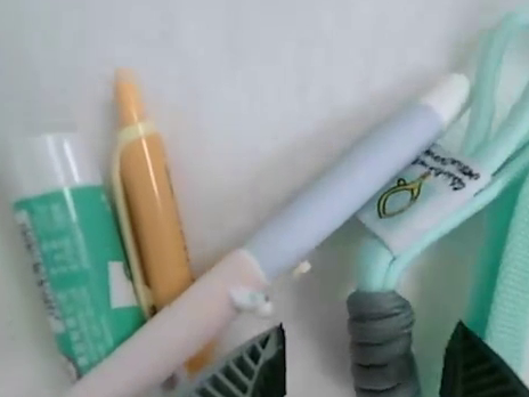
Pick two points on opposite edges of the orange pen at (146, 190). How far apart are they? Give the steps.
Physical size ≈ 1.4 cm
Opposite edges: (114, 198), (170, 185)
Size in pixels = √((170 - 114)² + (198 - 185)²) = 57 px
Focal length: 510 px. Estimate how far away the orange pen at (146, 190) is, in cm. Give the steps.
Depth = focal length · physical size / size in pixels = 510 · 1.4 / 57 = 12.5 cm
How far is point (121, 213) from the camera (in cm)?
12.5
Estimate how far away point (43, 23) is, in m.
0.13
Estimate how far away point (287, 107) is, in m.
0.14
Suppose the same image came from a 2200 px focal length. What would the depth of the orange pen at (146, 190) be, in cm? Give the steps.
Depth = focal length · physical size / size in pixels = 2200 · 1.4 / 57 = 54.0 cm
